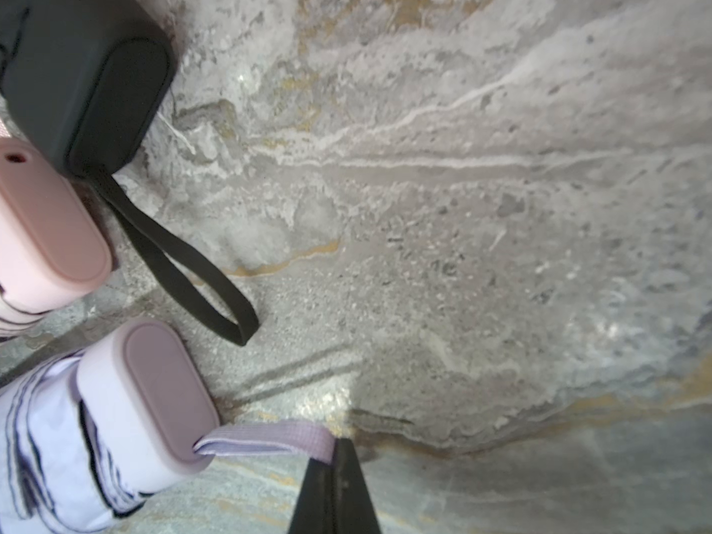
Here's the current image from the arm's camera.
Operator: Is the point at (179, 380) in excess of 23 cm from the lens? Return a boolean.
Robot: False
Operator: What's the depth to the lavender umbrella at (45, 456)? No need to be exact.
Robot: 11 cm
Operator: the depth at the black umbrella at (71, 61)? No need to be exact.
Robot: 9 cm
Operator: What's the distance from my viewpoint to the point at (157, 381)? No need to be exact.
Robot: 11 cm
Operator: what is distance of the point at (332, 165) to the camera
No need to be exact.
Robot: 10 cm
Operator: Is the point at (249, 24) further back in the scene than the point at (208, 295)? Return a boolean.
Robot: False
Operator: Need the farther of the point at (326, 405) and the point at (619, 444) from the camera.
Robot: The point at (326, 405)
